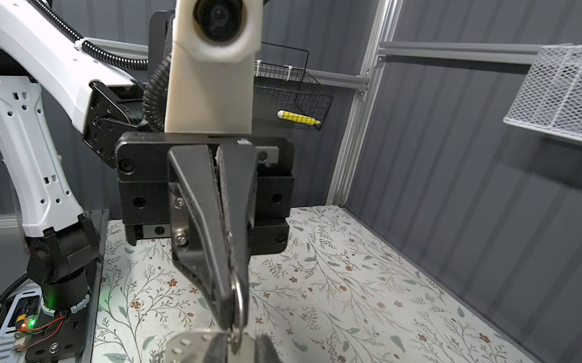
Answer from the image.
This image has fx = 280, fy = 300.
| point 414,145 camera range | 80.6 cm |
| farther object (point 407,22 | point 244,312) | Point 407,22 |
| 3D distance between point 414,145 and point 407,22 | 30.7 cm |
| estimated depth of point 270,207 | 17.9 cm |
| measured distance point 458,257 to point 270,207 | 67.7 cm |
| point 500,3 farther than point 319,308 by | 9.8 cm |
